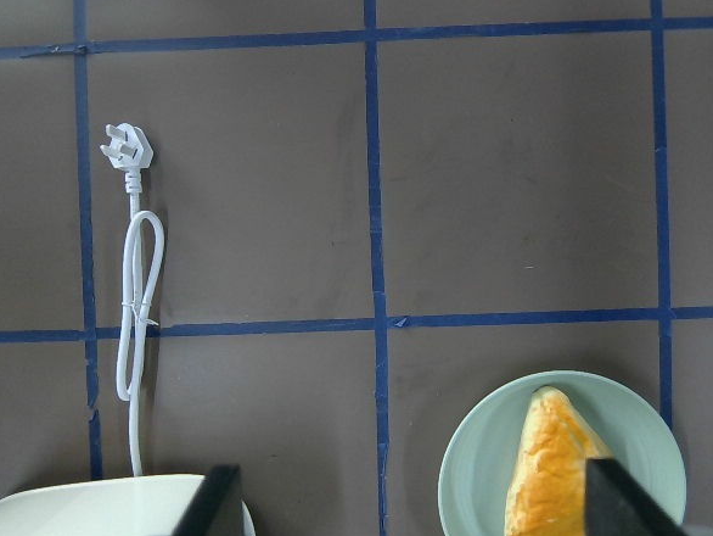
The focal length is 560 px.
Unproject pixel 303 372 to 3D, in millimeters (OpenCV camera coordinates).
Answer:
(-44, 87, 475)

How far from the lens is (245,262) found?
1.550 ft

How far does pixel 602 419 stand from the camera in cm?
45.6

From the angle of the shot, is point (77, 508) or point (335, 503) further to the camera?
point (335, 503)

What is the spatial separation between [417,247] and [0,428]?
0.389 m

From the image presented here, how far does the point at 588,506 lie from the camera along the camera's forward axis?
0.143 meters

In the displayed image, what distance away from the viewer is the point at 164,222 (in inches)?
18.65

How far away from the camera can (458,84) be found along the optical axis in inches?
18.03

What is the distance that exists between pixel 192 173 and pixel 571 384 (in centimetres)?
35.4

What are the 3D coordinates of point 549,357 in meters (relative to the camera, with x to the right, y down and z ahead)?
(0.161, 0.075, 0.465)

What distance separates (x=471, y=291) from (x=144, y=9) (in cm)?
35.7

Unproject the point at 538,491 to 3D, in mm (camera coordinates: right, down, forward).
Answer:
(139, 170, 426)

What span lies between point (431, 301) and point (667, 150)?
23.0cm

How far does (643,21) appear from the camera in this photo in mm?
450

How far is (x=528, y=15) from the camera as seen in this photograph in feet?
1.487

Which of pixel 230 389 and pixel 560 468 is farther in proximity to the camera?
pixel 230 389

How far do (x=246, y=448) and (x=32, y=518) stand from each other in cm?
16.1

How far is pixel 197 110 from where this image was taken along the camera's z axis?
46.8 cm

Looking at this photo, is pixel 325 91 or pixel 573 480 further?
pixel 325 91

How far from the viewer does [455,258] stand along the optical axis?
1.525ft

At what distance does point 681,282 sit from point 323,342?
302mm
